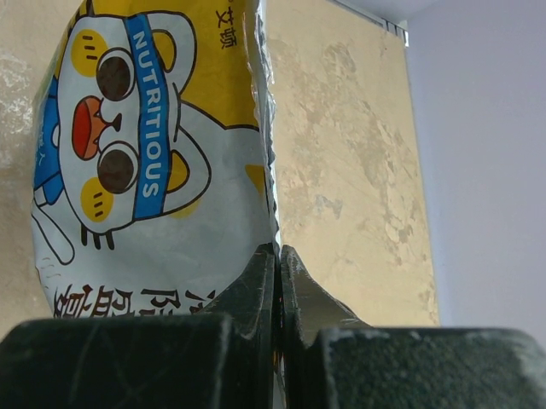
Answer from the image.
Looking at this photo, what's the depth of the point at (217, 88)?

16.4 cm

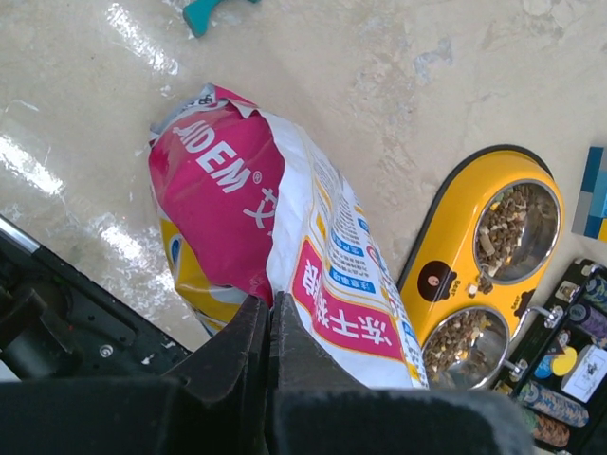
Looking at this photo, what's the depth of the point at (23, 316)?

28.0 cm

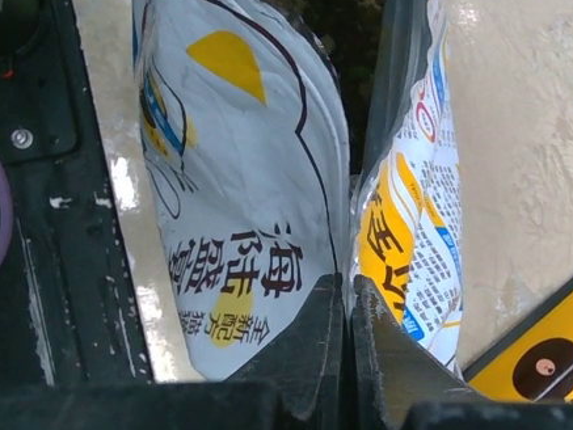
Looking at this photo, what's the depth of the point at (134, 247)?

41.2 cm

